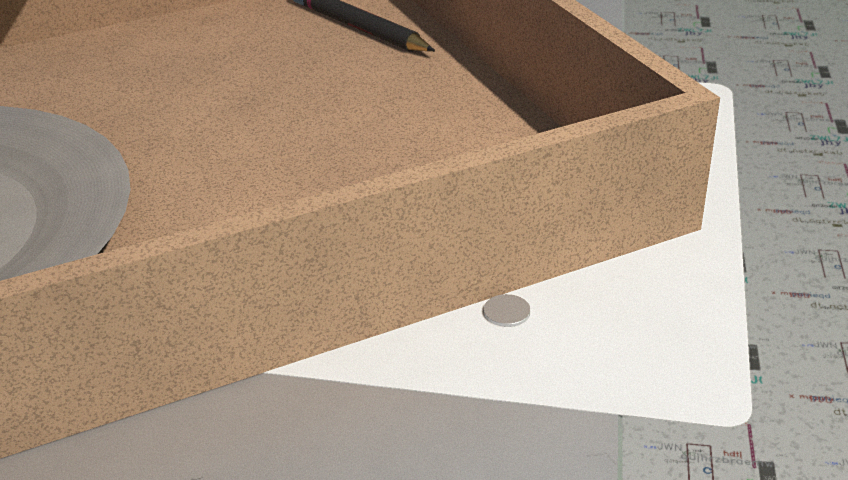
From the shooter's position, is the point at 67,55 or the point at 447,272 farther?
the point at 67,55

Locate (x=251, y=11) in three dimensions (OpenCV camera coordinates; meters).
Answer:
(-0.123, -0.163, 0.772)

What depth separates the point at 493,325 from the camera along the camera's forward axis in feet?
1.60

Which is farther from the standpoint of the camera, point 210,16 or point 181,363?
point 210,16

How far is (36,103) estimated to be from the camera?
66.9 cm

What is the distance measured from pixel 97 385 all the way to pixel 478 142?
0.879ft

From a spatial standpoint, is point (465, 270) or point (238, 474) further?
point (465, 270)

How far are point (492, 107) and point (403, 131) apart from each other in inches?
2.32

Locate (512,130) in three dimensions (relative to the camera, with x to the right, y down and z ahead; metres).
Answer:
(0.051, -0.063, 0.624)

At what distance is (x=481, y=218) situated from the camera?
0.48 meters

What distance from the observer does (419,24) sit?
29.34 inches

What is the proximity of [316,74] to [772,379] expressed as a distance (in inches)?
41.14

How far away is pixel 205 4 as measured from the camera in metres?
0.78

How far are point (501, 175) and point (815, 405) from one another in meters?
1.15

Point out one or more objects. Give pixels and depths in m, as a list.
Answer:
- coin (507,310): 0.494 m

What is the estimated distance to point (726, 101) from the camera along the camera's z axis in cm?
65.0

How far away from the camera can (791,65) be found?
2.29 m

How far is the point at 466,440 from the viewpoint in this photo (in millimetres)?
433
